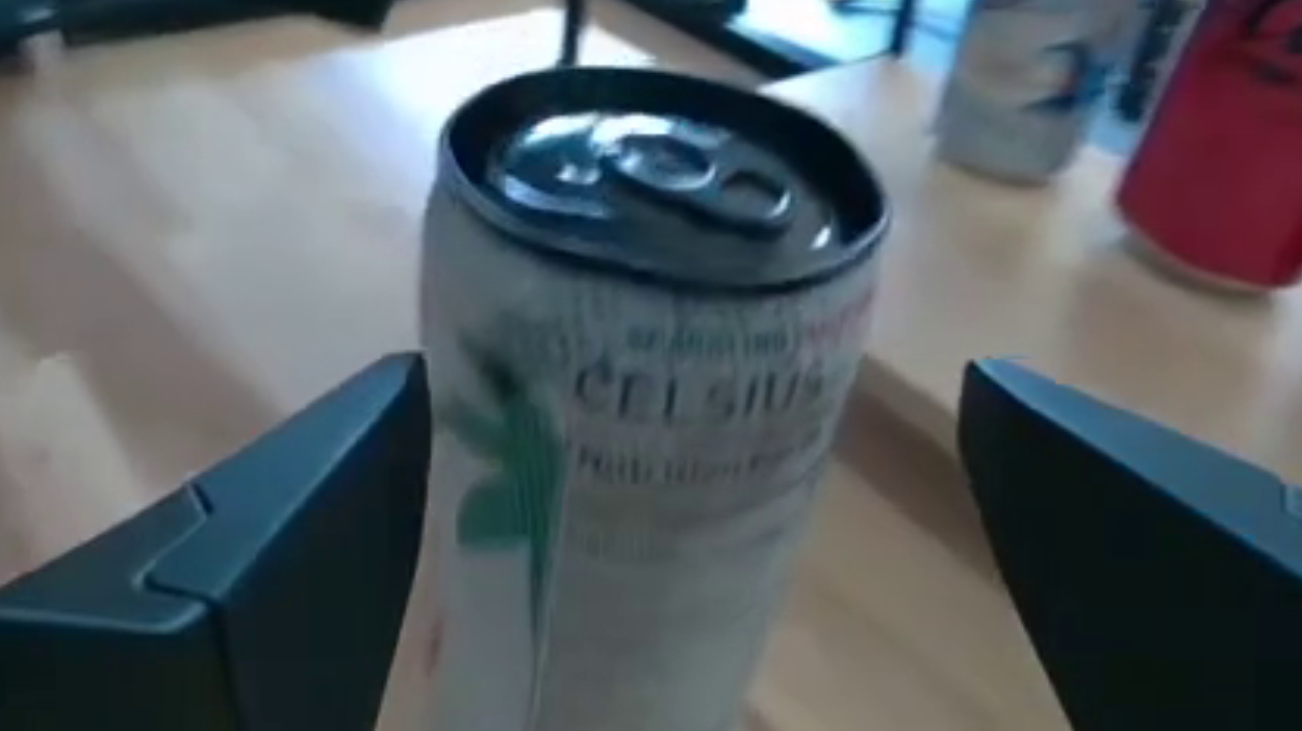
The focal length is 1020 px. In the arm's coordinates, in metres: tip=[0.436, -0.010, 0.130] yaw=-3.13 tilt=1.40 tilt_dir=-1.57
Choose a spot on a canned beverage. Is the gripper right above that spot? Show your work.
Canned beverage: pixel (657, 210)
Going straight down, the gripper lands at: (723, 396)
Error right in the picture ≈ -0.009 m
Error up in the picture ≈ 0.014 m
Picture right, in the arm's axes = (cos(yaw), sin(yaw)) = (cos(-3.13), sin(-3.13)) = (-1.000, -0.012)
Picture up, in the arm's axes = (-sin(yaw), cos(yaw)) = (0.012, -1.000)
Move = error right * picture right + error up * picture up = -0.009 * (-1.000, -0.012) + 0.014 * (0.012, -1.000) = (0.009, -0.014) m
New position = tip + move = (0.436, -0.010) + (0.009, -0.014) = (0.445, -0.024) m
Distance to move = sqrt(0.009^2 + (-0.014)^2) = 0.017 m
Lined up (within 0.02 m)? 0.017 < 0.02, so yes
